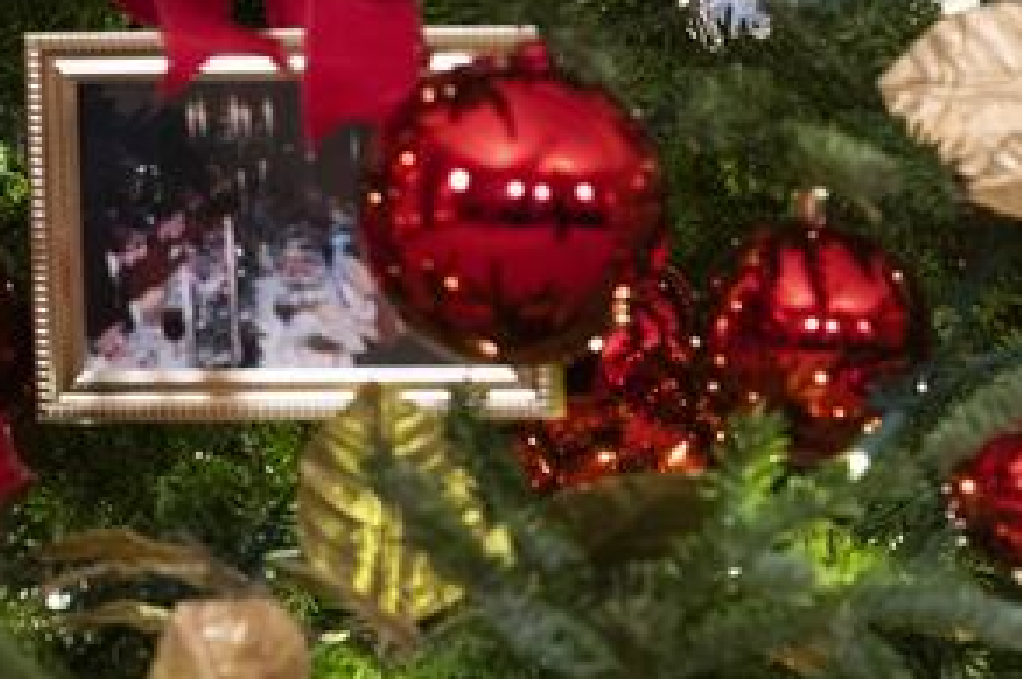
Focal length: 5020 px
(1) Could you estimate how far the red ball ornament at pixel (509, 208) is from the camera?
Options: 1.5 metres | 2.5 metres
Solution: 1.5 metres
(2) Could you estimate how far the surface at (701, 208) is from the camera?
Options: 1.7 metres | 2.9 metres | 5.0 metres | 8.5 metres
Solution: 1.7 metres
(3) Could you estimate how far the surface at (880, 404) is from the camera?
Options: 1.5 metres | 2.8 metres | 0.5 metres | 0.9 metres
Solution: 1.5 metres
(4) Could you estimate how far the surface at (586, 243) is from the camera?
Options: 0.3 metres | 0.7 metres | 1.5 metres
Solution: 1.5 metres
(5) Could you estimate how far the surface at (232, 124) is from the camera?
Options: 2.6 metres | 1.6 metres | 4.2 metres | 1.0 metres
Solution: 1.6 metres
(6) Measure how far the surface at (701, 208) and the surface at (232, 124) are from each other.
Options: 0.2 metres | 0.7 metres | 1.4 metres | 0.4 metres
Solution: 0.2 metres
